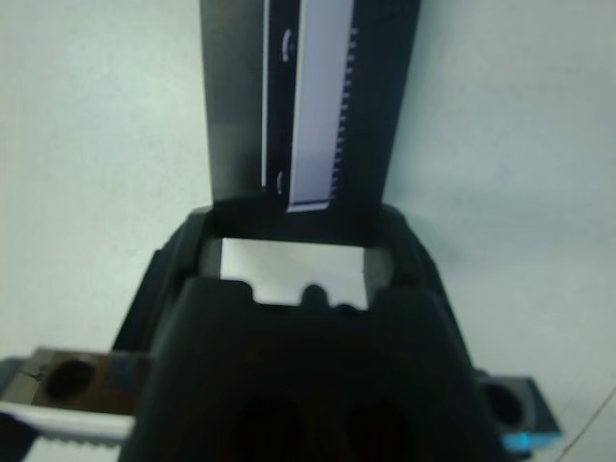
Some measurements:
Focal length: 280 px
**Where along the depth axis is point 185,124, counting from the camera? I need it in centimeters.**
roughly 11.2 centimeters

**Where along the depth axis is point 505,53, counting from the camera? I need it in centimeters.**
roughly 9.8 centimeters

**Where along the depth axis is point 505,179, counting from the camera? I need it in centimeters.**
roughly 11.1 centimeters

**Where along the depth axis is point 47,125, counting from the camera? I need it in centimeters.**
roughly 11.6 centimeters

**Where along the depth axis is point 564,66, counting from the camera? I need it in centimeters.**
roughly 9.9 centimeters

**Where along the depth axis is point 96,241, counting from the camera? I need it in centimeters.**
roughly 12.9 centimeters

